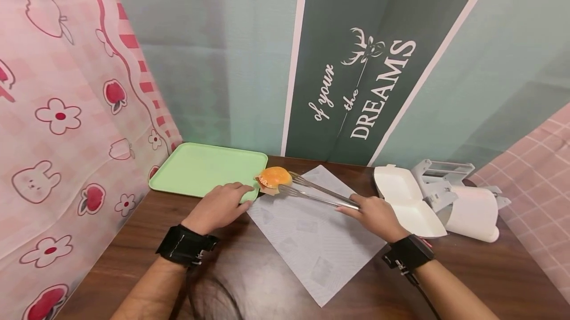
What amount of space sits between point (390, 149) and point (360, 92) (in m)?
0.23

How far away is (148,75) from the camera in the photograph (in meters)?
0.51

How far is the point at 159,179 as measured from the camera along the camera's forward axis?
1.905 ft

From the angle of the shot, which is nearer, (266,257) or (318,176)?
(266,257)

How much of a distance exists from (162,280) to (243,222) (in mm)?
220

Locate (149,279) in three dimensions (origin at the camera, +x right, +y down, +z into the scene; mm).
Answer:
(-204, 205, 318)

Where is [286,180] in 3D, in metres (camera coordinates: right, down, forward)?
(0.017, 0.060, 0.551)

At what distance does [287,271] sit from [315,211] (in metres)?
0.18

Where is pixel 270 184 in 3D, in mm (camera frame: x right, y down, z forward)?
(-26, 69, 532)

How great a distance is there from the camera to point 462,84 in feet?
1.61

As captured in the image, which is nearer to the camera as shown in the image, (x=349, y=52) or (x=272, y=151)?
(x=349, y=52)

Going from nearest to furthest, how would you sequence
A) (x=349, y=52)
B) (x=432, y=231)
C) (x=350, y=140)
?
(x=349, y=52) → (x=432, y=231) → (x=350, y=140)

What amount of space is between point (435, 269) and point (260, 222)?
1.177 ft

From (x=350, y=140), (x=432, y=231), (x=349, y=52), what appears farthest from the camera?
(x=350, y=140)

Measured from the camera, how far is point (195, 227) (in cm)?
34.9

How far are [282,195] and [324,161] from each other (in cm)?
21.8

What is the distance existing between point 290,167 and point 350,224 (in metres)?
0.27

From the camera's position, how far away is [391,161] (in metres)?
0.66

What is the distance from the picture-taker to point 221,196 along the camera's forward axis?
39.8 centimetres

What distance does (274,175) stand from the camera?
548 mm

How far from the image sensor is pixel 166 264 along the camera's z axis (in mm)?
322

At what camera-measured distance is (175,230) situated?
0.34m
